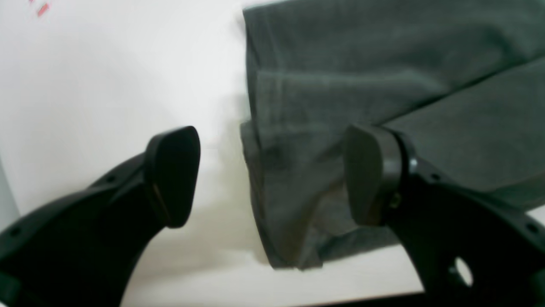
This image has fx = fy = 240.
The scene depth at point (235, 101) is 0.200 m.
Seen from the camera, point (499, 177) lies at a depth of 0.150 m.
In camera coordinates, point (324, 184) has a depth of 0.184 m.
